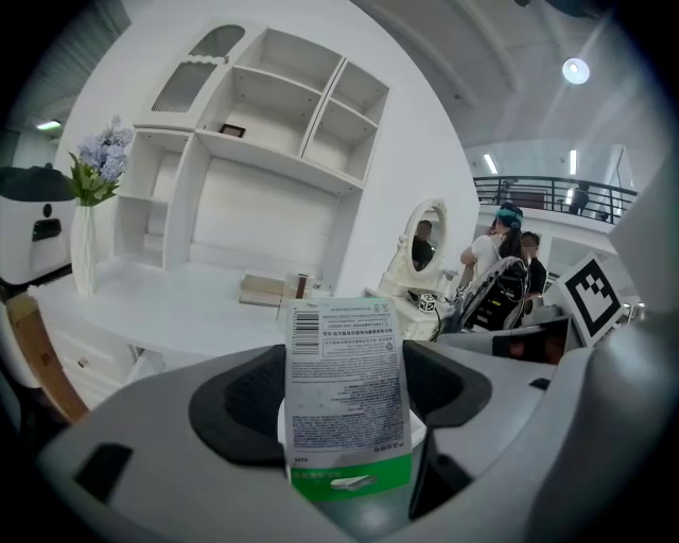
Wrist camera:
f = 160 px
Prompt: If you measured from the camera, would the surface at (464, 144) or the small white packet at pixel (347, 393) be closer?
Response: small white packet at pixel (347, 393)

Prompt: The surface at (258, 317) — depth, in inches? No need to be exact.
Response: 16

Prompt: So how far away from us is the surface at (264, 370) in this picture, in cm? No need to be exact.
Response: 6

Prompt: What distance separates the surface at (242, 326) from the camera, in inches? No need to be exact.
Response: 13

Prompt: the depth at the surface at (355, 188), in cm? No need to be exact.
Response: 65

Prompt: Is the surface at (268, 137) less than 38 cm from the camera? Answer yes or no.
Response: No

